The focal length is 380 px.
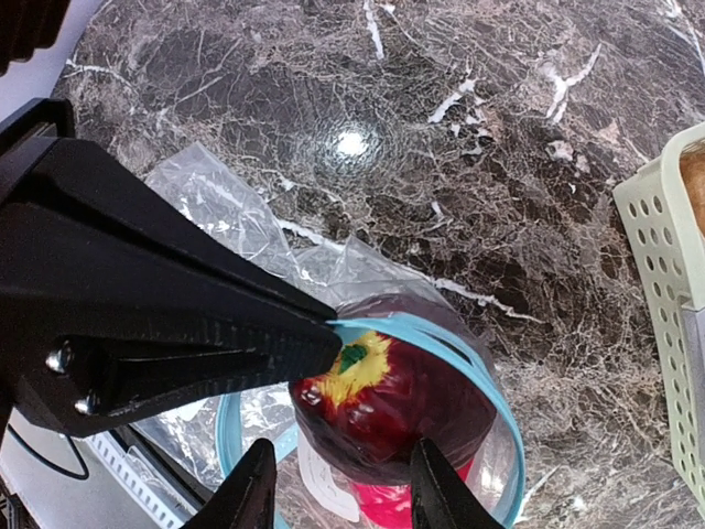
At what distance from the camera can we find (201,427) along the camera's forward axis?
26.2 centimetres

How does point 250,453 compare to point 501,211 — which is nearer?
point 250,453

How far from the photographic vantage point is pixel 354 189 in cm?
22.2

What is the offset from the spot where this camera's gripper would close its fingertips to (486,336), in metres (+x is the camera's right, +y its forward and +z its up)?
(0.081, 0.107, 0.011)

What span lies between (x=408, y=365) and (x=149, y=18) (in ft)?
1.250

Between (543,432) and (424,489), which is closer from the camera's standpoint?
(424,489)

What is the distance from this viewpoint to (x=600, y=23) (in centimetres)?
16.9

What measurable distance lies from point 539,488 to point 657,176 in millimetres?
194

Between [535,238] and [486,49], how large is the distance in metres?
0.119

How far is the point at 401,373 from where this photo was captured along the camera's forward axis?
9.0 cm

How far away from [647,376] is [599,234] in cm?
9.3

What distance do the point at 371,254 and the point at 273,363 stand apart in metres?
0.143

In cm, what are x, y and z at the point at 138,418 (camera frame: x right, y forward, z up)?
(-5.3, 8.4, -4.0)

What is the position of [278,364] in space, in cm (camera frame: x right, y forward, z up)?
(-1.5, 8.4, -2.3)

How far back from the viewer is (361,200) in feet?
0.724

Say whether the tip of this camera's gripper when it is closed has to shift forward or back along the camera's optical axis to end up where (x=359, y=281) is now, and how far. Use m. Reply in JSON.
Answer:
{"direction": "forward", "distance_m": 0.129}

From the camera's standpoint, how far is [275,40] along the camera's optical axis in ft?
0.775

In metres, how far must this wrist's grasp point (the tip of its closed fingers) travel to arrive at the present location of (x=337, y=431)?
0.008

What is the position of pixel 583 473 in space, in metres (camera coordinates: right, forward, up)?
(0.153, 0.181, -0.132)

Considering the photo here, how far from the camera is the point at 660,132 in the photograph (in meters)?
0.163

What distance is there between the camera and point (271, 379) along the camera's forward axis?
0.089 m

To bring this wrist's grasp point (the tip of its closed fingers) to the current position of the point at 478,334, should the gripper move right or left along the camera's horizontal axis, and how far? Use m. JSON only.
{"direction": "right", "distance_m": 0.077}

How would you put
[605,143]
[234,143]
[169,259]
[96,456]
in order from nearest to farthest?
[169,259]
[605,143]
[234,143]
[96,456]

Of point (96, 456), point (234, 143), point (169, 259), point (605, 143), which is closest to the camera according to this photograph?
point (169, 259)

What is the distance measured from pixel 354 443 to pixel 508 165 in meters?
0.171

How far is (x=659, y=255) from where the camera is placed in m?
0.137

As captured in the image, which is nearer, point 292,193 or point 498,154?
point 498,154
